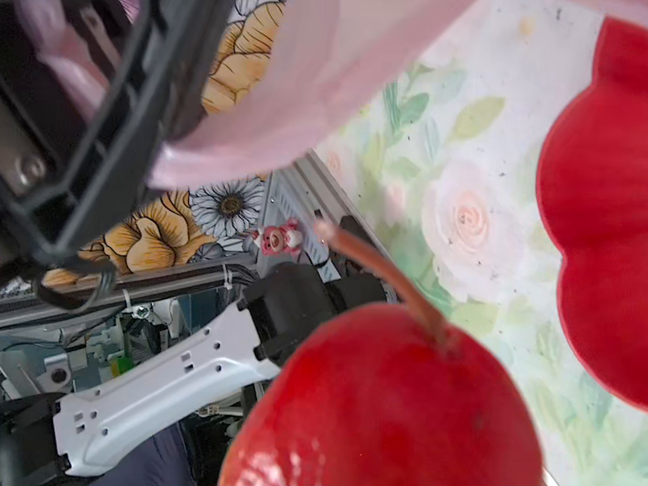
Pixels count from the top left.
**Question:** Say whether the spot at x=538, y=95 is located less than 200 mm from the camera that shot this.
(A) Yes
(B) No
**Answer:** (B) No

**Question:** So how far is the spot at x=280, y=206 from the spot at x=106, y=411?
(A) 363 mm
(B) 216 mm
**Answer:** (A) 363 mm

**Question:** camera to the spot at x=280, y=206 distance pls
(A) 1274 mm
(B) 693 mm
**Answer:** (B) 693 mm

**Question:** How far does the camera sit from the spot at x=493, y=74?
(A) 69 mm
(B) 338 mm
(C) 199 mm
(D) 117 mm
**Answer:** (B) 338 mm

